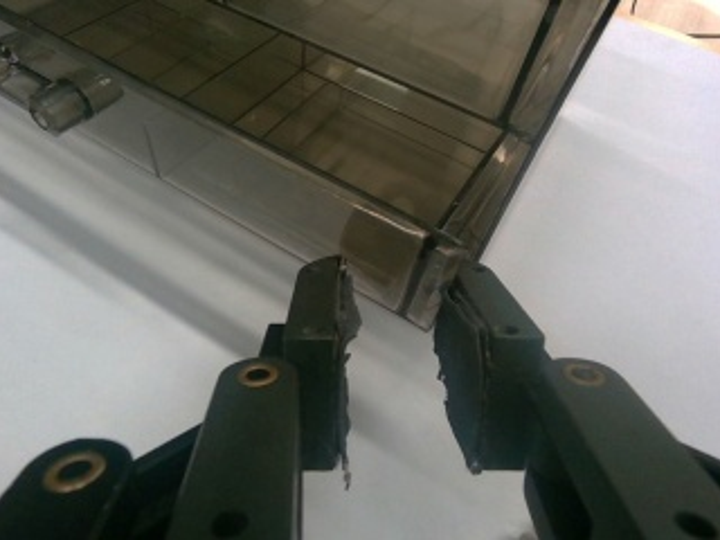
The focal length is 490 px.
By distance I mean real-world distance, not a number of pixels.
What's the length of the vector from the spot at (x=129, y=311) to the spot at (x=673, y=289)? Answer in a sentence.
Answer: Measured in 3D, the distance from the spot at (x=129, y=311) to the spot at (x=673, y=289) is 0.183 metres.
depth check: the spot at (x=111, y=345) vs the spot at (x=673, y=289), which is farther
Answer in a sentence.
Answer: When the spot at (x=111, y=345) and the spot at (x=673, y=289) are compared by camera distance, the farther is the spot at (x=673, y=289).
Tell me the distance from the viewpoint to the spot at (x=255, y=253). Answer in a sentence.
Answer: The distance between the lens and the spot at (x=255, y=253) is 0.164 metres.
Is the spot at (x=129, y=311) nearer to the point the photo was taken from than the spot at (x=619, y=460)? Write 1 for yes and 0 for no.
Answer: 0
Would the spot at (x=91, y=309) be more than 0.2 metres from the camera in this shot? Write 1 for yes and 0 for no.
Answer: 0
